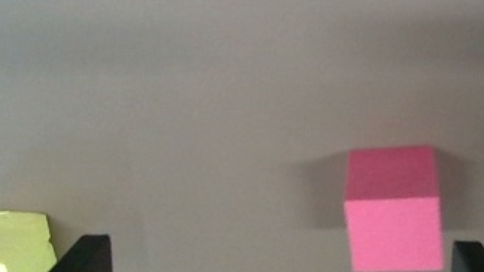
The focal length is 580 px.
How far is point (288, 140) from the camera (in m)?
0.421
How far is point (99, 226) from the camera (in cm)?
47.0
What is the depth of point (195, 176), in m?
0.441
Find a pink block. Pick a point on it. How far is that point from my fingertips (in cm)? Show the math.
Where the fingertips would meet: pixel (282, 270), depth ~ 16.4 cm
Pink block: pixel (392, 201), depth ~ 36.4 cm
Ahead = object depth - fingertip depth = 36.4 - 16.4 = 20.0 cm
Right of the fingertips ~ 5.7 cm
Down from the fingertips ~ 3.2 cm
Distance = sqrt(ahead**2 + right**2 + down**2) = sqrt(20.0**2 + 5.7**2 + 3.2**2) = 21.0 cm
